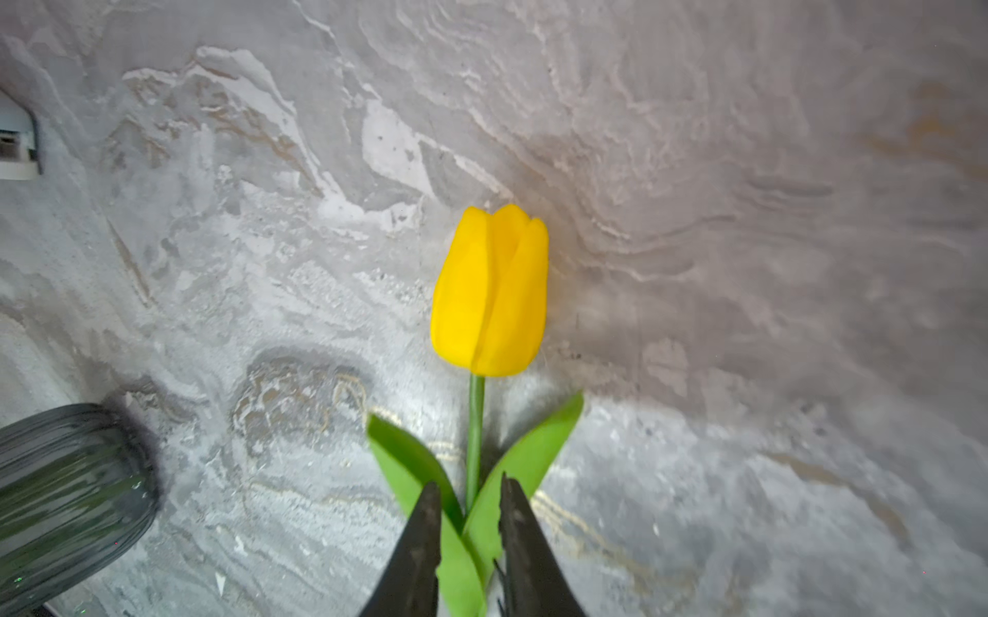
**If the gripper closed right now aiming at the ribbed dark translucent vase, on which side of the ribbed dark translucent vase, from the camera's view, would the gripper close, left or right?**
right

**I want a half-size crop that includes the ribbed dark translucent vase. Which half do I discard, left or right?**
right

